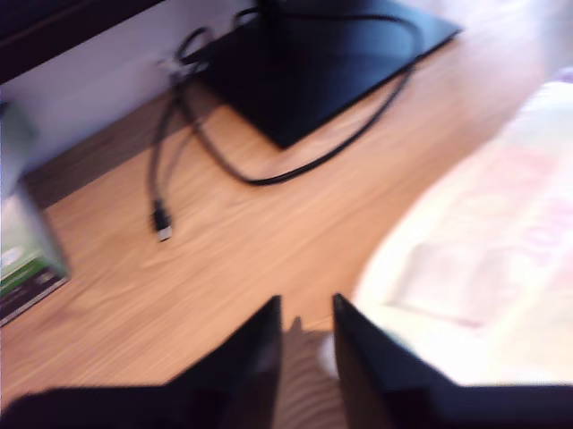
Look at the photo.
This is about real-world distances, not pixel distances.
The vector from the spot at pixel [526, 175] to the spot at pixel [513, 189] has a length of 1.5 centimeters.
From the lens, the spot at pixel [526, 175] is about 22.6 centimeters away.
Between the spot at pixel [329, 80] and the spot at pixel [114, 190], the distance is 18.6 centimeters.
The z-distance from the camera to the spot at pixel [152, 166] is 31.6 centimeters.
The depth of the spot at pixel [513, 189] is 21.9 centimeters.
From where the picture was taken, the spot at pixel [329, 80] is about 31.9 centimeters away.
